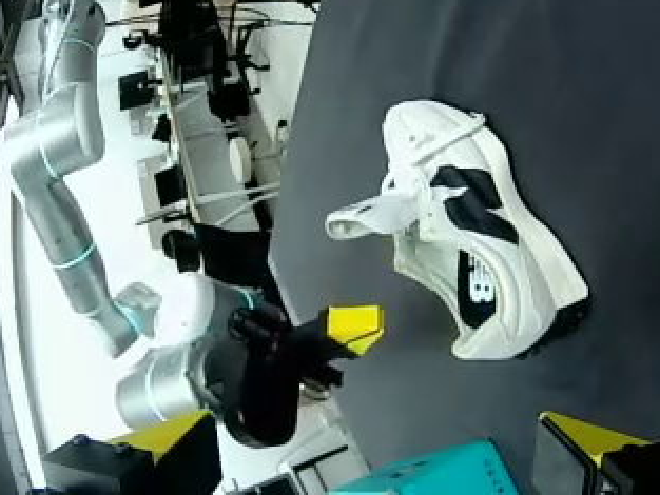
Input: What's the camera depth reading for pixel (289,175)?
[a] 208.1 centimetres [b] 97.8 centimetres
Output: [b]
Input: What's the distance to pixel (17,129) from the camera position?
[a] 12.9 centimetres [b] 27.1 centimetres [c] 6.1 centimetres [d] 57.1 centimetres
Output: [d]
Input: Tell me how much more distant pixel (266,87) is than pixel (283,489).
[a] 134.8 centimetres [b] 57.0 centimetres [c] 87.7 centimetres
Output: [c]
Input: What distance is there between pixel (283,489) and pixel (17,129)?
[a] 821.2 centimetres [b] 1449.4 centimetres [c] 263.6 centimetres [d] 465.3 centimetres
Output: [c]
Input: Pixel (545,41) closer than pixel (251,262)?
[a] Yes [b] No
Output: [a]
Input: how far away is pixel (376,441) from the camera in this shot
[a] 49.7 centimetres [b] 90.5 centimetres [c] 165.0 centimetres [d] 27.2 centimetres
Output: [b]
